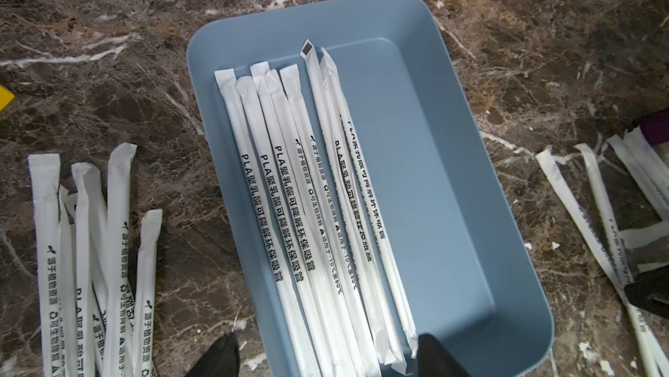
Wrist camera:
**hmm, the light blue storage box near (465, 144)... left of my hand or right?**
right

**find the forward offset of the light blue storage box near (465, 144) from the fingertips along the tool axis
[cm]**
14.3 centimeters

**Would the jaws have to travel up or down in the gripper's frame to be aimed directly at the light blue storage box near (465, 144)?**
up

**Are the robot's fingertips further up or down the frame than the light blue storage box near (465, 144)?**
down

